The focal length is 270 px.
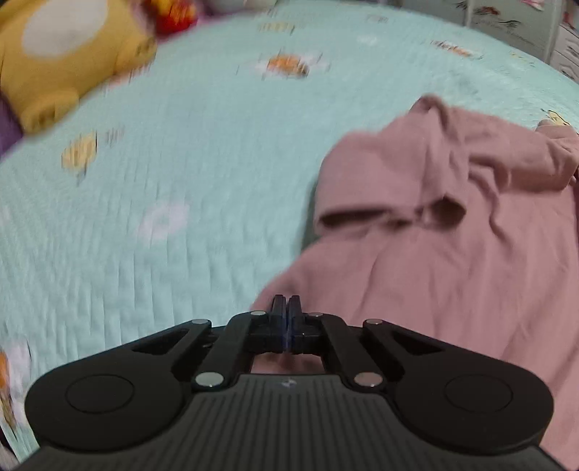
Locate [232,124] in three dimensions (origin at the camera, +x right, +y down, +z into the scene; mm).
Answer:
(-66, -128, 281)

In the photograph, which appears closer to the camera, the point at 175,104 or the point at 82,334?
the point at 82,334

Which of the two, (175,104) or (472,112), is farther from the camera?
(175,104)

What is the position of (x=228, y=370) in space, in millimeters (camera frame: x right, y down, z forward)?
(-15, 33, 60)

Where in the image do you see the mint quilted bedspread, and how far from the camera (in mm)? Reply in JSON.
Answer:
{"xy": [181, 199], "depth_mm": 220}

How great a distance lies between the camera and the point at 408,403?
0.05 meters

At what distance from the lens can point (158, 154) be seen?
0.865 feet

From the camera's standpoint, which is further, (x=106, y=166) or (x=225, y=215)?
(x=106, y=166)

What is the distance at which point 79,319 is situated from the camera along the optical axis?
6.28 inches

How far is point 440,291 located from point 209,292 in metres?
0.15

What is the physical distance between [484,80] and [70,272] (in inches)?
27.26

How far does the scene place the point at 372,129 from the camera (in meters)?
0.26

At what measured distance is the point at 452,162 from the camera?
0.18 metres

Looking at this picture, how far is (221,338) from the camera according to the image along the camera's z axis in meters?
0.08

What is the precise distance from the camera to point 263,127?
0.892 ft

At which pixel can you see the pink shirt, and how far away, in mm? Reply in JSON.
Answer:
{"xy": [452, 261], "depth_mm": 163}

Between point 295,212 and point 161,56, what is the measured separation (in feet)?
2.13

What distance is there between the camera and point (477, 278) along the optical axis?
0.503 feet

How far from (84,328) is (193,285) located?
0.337 ft
